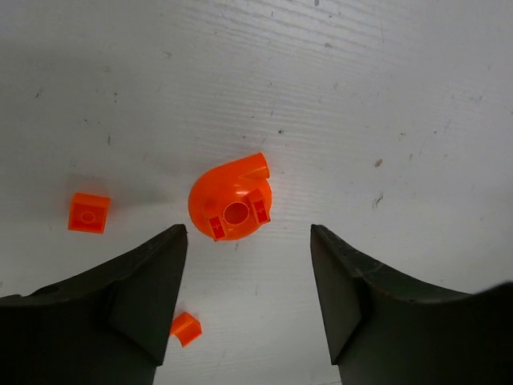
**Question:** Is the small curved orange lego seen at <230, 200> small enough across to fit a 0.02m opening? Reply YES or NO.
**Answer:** NO

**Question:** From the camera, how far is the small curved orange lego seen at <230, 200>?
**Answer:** Depth: 16.1cm.

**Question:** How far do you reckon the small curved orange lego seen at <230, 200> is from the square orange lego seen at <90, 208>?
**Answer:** Approximately 6.7cm.

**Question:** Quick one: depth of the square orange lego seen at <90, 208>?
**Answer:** 14.7cm.

